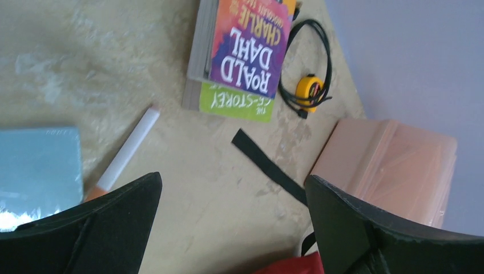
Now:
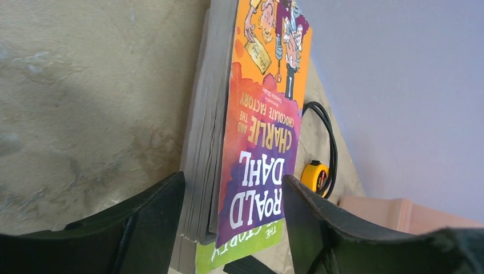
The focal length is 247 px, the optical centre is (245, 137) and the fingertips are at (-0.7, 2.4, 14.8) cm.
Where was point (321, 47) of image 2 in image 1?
out of view
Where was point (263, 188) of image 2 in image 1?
[251, 64]
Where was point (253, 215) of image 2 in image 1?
[241, 80]
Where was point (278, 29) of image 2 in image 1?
out of view
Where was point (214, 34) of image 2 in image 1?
out of view
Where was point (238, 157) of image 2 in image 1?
[229, 30]
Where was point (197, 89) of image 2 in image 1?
out of view
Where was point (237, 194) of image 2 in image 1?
[227, 56]
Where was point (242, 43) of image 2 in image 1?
out of view
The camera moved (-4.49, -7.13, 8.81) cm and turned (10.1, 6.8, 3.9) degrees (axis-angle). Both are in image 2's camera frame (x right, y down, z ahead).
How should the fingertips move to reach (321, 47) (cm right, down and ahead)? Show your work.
Match in image 1: out of view, so can't triangulate
Depth: about 33.6 cm
Right of the camera: about 10.4 cm
Down from the camera: about -12.4 cm
From the fingertips = (right, down, depth) - fingertips = (10.4, -12.4, 33.6) - (-0.7, 2.4, 14.8) = (11.1, -14.8, 18.8) cm
Between the fingers? no
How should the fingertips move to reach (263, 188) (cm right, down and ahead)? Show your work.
Match in image 1: (251, 64)
Lens distortion: small
With the camera's turn undone = (251, 64) rotated by (-10.1, -6.8, -3.9) degrees = (218, 110)
Disparity in y = 110 - 188 = -78 px
Pixels from centre = 110 - 137 = -27 px
Depth = (focal length * move down - pixels from centre * move ahead) / disparity = (247 * (-7.13) - (-27) * 8.81) / (-78) = (-1761.11 - (-237.87)) / (-78) = -1523.24 / (-78) = 19.5 cm
Right of the camera = (x - centre x) * depth / focal length = (263 - 245) * 19.5 / 247 = 1.4 cm
Down from the camera = (y - centre y) * depth / focal length = (188 - 137) * 19.5 / 247 = 4.0 cm
From the fingertips = (right, down, depth) - fingertips = (1.4, 4.0, 19.5) - (-0.7, 2.4, 14.8) = (2.1, 1.6, 4.7) cm
Between the fingers? no
